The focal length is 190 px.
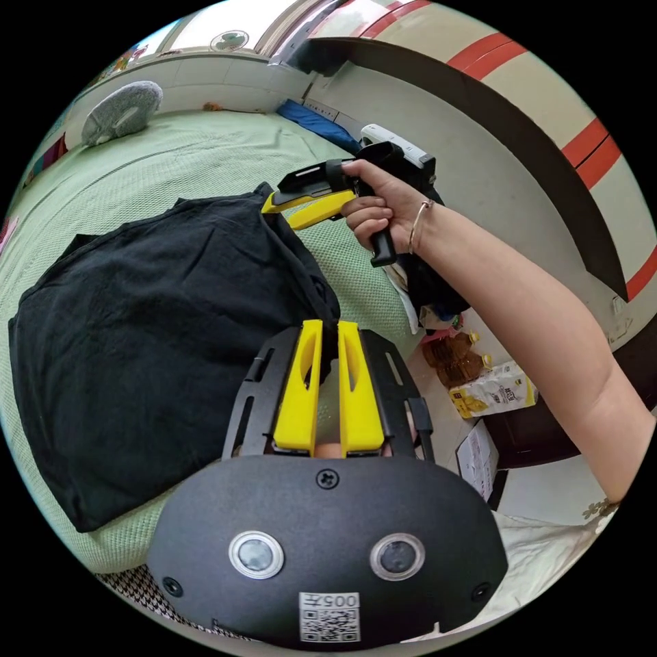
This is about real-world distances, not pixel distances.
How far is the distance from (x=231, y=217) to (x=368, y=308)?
0.877 ft

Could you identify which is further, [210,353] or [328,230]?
[328,230]

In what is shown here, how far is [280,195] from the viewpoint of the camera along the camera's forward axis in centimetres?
19.1

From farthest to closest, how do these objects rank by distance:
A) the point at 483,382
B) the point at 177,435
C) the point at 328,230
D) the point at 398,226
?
1. the point at 483,382
2. the point at 328,230
3. the point at 398,226
4. the point at 177,435

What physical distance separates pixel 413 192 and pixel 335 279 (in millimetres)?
173

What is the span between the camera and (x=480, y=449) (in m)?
1.130

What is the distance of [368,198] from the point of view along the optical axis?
0.582 feet

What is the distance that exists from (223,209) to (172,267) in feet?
0.457

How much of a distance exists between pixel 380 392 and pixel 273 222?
0.922 feet

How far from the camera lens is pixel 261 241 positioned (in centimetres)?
25.5

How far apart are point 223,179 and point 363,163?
0.359 meters

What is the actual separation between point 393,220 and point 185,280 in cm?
25.2

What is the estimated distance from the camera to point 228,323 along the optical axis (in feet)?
0.645

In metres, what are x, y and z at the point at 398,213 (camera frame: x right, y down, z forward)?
(0.072, -0.133, 0.181)

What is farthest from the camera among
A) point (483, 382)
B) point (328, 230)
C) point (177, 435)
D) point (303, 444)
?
point (483, 382)

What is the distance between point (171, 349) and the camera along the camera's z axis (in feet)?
0.520

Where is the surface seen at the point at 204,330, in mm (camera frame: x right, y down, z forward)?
(-139, -5, 182)

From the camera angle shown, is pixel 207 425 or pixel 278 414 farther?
pixel 207 425

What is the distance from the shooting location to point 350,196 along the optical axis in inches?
7.30

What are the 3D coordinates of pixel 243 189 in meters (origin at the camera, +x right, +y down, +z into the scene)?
(-0.191, -0.309, 0.317)

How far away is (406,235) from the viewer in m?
0.188

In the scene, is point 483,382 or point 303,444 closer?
point 303,444

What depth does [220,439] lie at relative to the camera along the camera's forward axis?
15.3 centimetres
